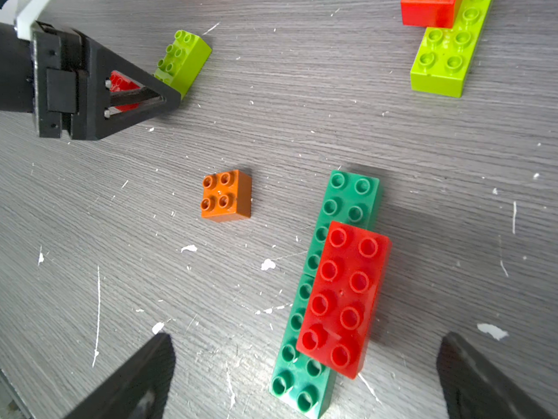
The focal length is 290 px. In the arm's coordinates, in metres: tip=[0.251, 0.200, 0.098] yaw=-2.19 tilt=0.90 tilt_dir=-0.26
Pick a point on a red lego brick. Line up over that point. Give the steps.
Red lego brick: at (333, 339)
Spot straight below the gripper: (356, 331)
Offset right in the image ≈ -0.012 m
Offset up in the image ≈ -0.004 m
Image right, in the arm's axes = (cos(yaw), sin(yaw)) = (cos(-2.19), sin(-2.19)) = (-0.580, -0.814)
Image up, in the arm's axes = (-sin(yaw), cos(yaw)) = (0.814, -0.580)
Move = offset right * image right + offset up * image up = -0.012 * (-0.580, -0.814) + (-0.004) * (0.814, -0.580) = (0.004, 0.012) m
Goal = tip + move = (0.251, 0.200) + (0.004, 0.012) = (0.255, 0.212) m
Distance to move = sqrt(0.004^2 + 0.012^2) = 0.013 m
Lined up already (within 0.02 m)? 0.013 < 0.02, so yes
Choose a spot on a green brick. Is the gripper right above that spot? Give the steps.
Green brick: at (447, 45)
Spot straight below the gripper: (356, 331)
Offset right in the image ≈ 0.062 m
Offset up in the image ≈ 0.150 m
Image right, in the arm's axes = (cos(yaw), sin(yaw)) = (cos(-2.19), sin(-2.19)) = (-0.580, -0.814)
Image up, in the arm's axes = (-sin(yaw), cos(yaw)) = (0.814, -0.580)
Move = offset right * image right + offset up * image up = 0.062 * (-0.580, -0.814) + 0.150 * (0.814, -0.580) = (0.086, -0.137) m
Goal = tip + move = (0.251, 0.200) + (0.086, -0.137) = (0.337, 0.063) m
Distance to move = sqrt(0.086^2 + (-0.137)^2) = 0.162 m
Lined up (within 0.02 m)? 0.162 >= 0.02, so no
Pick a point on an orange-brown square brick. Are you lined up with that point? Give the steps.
Orange-brown square brick: at (227, 188)
Spot straight below the gripper: (356, 331)
Offset right in the image ≈ -0.098 m
Offset up in the image ≈ 0.085 m
Image right, in the arm's axes = (cos(yaw), sin(yaw)) = (cos(-2.19), sin(-2.19)) = (-0.580, -0.814)
Image up, in the arm's axes = (-sin(yaw), cos(yaw)) = (0.814, -0.580)
Move = offset right * image right + offset up * image up = -0.098 * (-0.580, -0.814) + 0.085 * (0.814, -0.580) = (0.126, 0.030) m
Goal = tip + move = (0.251, 0.200) + (0.126, 0.030) = (0.377, 0.230) m
Distance to move = sqrt(0.126^2 + 0.030^2) = 0.130 m
Lined up (within 0.02 m)? 0.130 >= 0.02, so no
